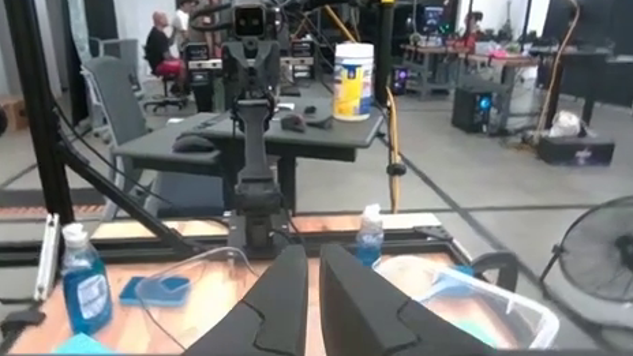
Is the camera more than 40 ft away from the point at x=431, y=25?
No

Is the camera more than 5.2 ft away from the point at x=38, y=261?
No

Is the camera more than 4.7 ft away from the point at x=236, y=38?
No

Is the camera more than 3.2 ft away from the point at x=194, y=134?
Yes

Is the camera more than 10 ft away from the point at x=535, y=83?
Yes

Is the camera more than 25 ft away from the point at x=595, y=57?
No

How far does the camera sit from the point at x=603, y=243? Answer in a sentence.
In camera coordinates, the point at x=603, y=243 has a depth of 6.7 ft.

